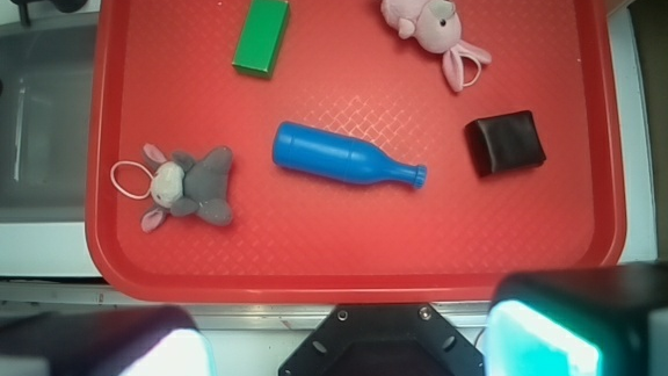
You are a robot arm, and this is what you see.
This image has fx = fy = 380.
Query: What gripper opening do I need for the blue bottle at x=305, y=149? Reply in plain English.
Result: Looks like 1.2 inches.
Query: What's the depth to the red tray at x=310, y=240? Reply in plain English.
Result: Somewhere near 11.1 inches.
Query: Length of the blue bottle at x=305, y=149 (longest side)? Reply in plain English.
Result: Looks like 4.2 inches.
